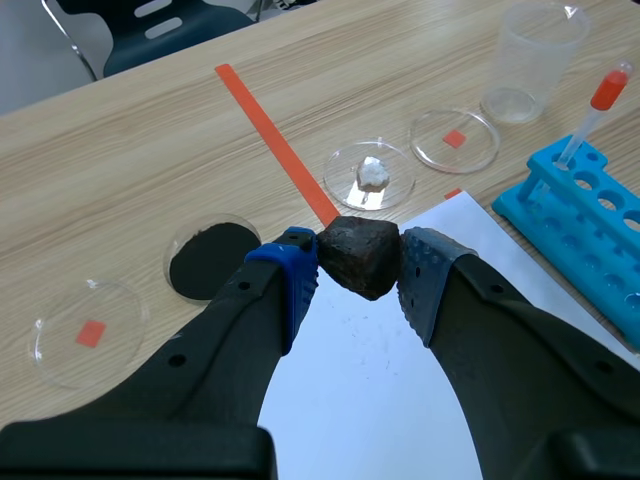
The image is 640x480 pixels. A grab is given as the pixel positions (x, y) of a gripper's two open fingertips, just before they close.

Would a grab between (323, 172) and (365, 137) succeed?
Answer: No

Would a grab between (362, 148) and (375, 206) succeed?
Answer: Yes

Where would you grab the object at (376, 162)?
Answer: [[346, 173], [397, 176]]

